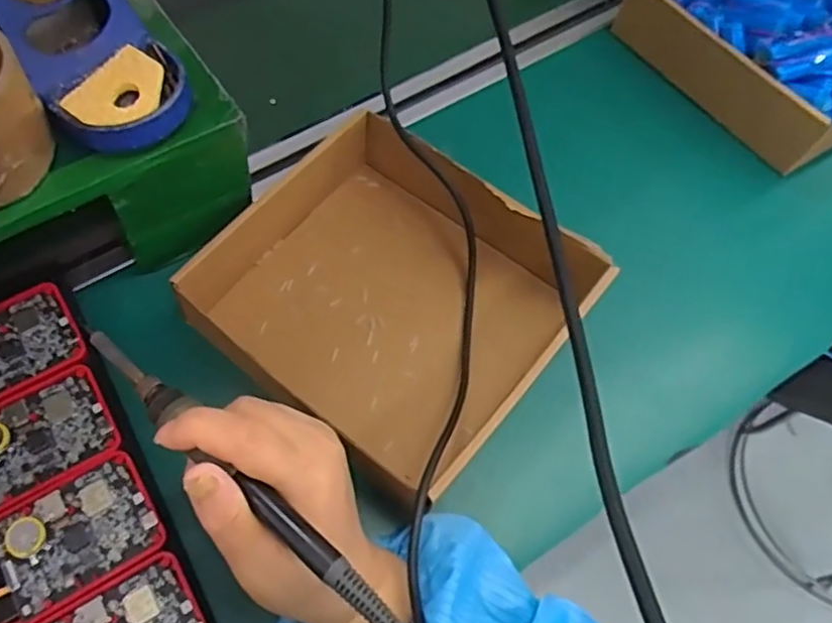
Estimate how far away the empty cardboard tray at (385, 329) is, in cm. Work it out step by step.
Opposite edges: (254, 202), (510, 412)
Physical size ≈ 21.4 cm
Apparent size = sqrt((510 - 254)^2 + (412 - 202)^2) = 331 px
Focal length ≈ 680 px
Distance from the camera = focal length * physical size / apparent size = 680 * 21.4 / 331 = 44.0 cm
